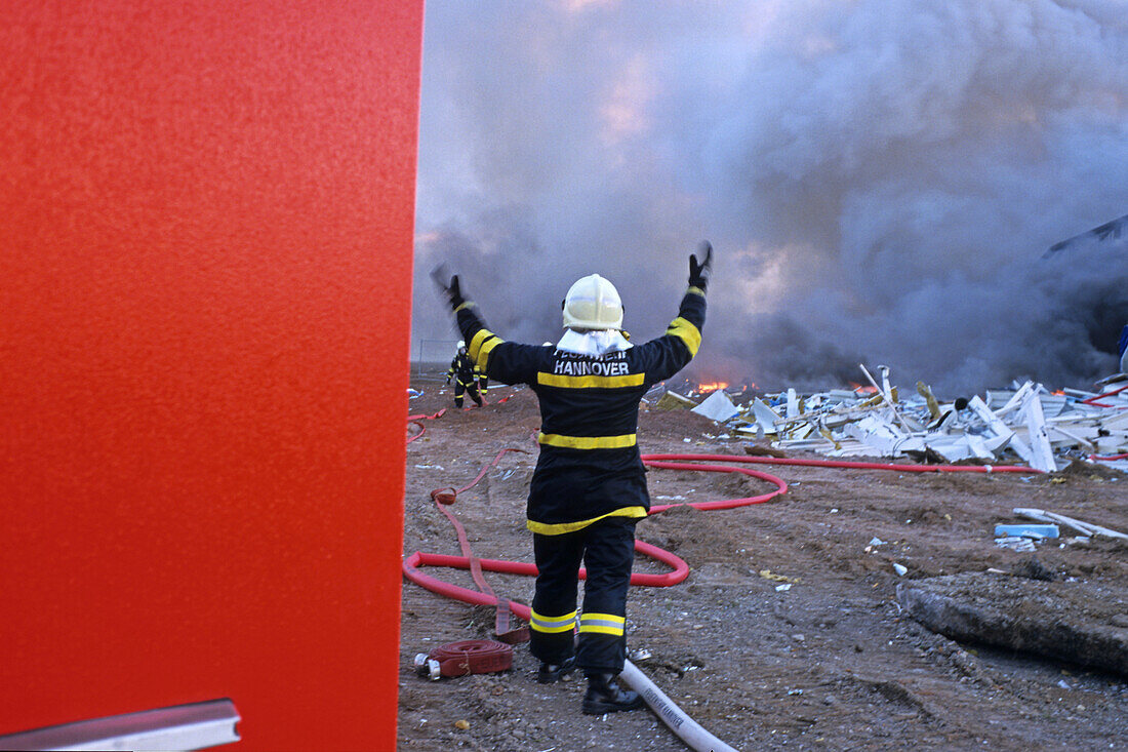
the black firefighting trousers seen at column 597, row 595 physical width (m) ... 0.4
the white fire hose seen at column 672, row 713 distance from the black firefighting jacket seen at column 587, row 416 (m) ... 1.3
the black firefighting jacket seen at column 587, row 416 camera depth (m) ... 4.6
